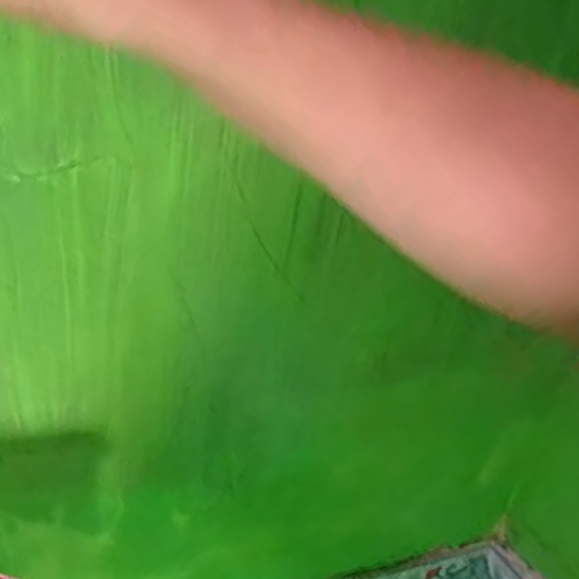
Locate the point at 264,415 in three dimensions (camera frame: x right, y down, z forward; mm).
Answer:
(-25, 117, 694)

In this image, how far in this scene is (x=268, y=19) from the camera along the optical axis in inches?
11.45

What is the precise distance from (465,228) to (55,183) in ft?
0.94

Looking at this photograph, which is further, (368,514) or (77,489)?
(368,514)

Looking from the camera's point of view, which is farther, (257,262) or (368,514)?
(368,514)

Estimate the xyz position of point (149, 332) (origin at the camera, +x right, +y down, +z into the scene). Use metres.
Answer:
(-0.111, 0.034, 0.588)

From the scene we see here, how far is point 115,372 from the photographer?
58.6 cm

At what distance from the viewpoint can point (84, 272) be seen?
0.54m

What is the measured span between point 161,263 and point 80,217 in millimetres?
75

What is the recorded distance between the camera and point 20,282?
515 millimetres

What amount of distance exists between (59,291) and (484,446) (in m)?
0.55

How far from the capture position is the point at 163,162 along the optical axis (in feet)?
1.76

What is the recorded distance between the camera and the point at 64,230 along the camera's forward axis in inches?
20.26

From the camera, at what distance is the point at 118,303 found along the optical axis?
0.56 m

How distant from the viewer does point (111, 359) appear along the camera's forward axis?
58.0 cm

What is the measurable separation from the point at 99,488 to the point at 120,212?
25.3 centimetres

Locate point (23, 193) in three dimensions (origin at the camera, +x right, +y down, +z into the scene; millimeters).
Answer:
(-174, -61, 489)

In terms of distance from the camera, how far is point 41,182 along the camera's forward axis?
49.1cm

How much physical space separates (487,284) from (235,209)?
274 millimetres

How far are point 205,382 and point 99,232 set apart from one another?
0.18m
